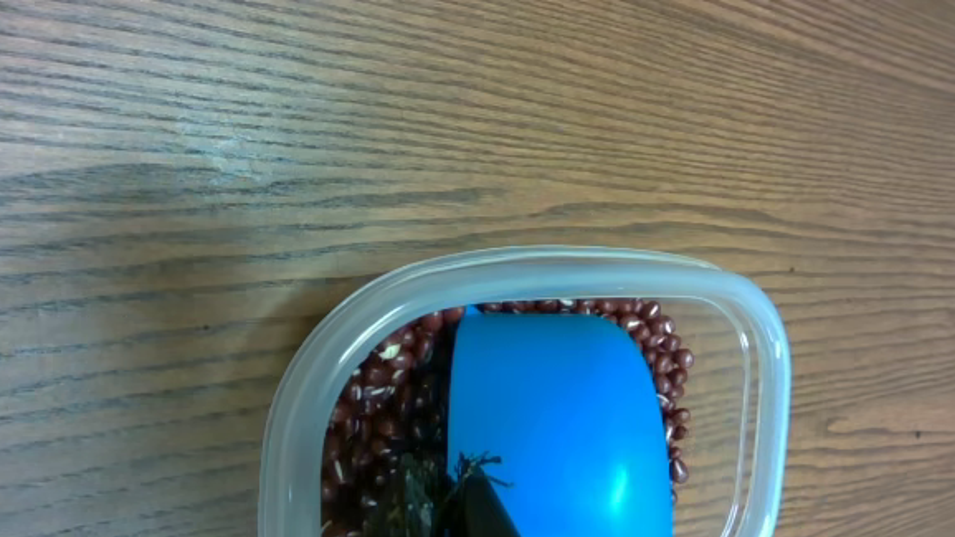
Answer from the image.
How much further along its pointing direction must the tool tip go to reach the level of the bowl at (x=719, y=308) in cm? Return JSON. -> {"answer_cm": 8.1}
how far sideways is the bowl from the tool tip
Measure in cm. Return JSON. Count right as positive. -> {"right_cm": 8.4}
